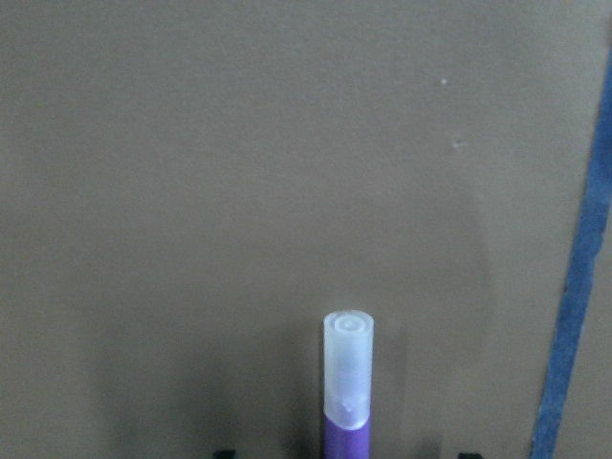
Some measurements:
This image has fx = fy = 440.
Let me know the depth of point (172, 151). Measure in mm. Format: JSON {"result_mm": 126}
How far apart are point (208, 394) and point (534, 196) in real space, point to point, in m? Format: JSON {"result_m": 0.125}
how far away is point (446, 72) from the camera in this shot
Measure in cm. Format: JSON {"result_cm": 12.3}
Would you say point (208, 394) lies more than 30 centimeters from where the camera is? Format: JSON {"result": false}
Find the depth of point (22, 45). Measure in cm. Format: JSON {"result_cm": 11.5}
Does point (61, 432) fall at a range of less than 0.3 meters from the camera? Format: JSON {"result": true}
